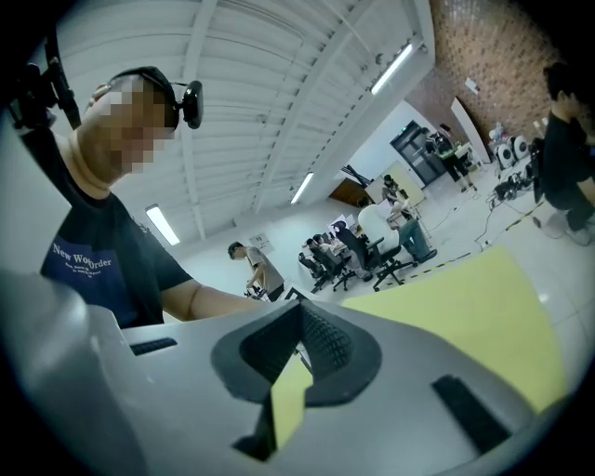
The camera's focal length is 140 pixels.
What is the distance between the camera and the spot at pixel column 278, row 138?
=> 216.7 cm.
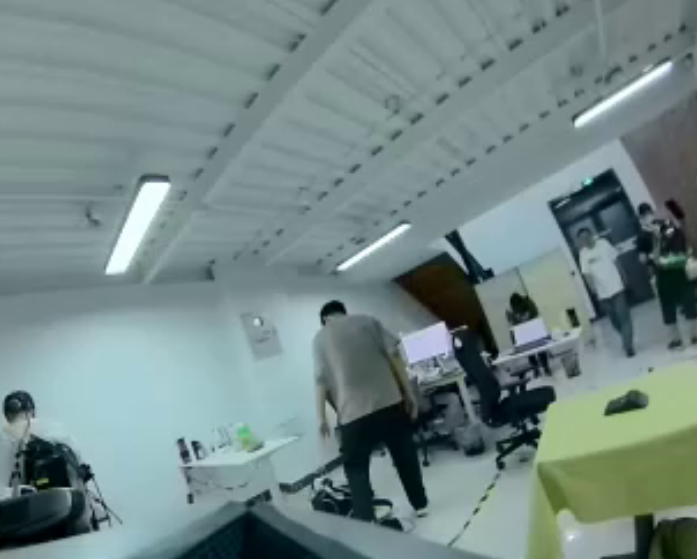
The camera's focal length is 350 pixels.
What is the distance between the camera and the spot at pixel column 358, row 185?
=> 357.2 cm.
